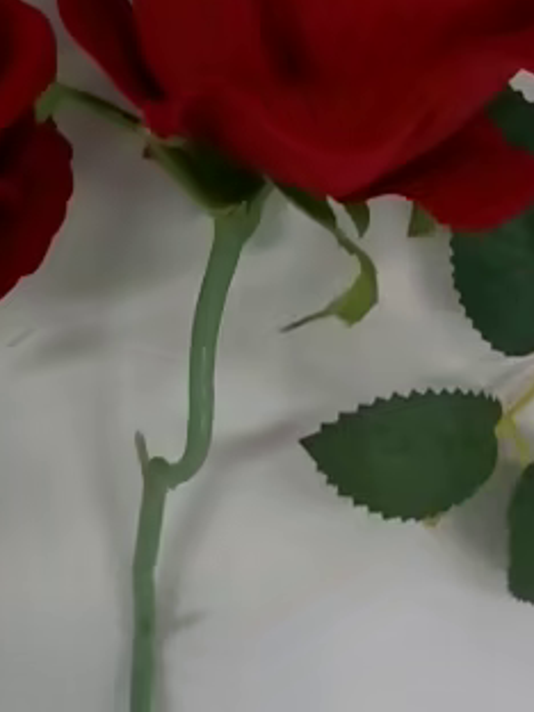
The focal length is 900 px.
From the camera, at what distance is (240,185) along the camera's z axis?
6.89 inches

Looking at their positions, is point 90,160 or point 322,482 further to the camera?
point 322,482

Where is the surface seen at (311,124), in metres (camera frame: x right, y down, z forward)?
(0.006, -0.029, 0.112)

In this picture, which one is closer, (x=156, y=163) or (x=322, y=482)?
(x=156, y=163)

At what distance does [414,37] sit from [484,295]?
82 mm

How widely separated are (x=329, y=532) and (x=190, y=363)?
56mm

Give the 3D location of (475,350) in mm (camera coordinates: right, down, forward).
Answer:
(45, -2, 198)

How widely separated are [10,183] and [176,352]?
65 millimetres

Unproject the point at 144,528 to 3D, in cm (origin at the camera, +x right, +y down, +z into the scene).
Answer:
(-3.1, 4.3, 22.7)

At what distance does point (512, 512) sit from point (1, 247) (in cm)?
13.1

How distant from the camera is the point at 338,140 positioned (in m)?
0.11

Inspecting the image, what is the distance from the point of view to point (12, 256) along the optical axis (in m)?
0.16

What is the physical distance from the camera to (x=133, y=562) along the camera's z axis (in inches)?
9.15

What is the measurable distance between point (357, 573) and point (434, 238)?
90 mm

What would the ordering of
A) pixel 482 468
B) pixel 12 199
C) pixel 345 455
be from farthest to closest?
1. pixel 482 468
2. pixel 345 455
3. pixel 12 199

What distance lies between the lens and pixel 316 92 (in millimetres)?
113

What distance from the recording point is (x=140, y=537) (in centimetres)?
22.9

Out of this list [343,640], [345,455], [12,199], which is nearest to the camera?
[12,199]

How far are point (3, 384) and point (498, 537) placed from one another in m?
0.12

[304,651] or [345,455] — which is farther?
[304,651]

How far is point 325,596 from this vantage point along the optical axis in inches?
9.24

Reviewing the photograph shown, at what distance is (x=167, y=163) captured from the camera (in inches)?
6.98

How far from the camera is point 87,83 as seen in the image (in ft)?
0.57
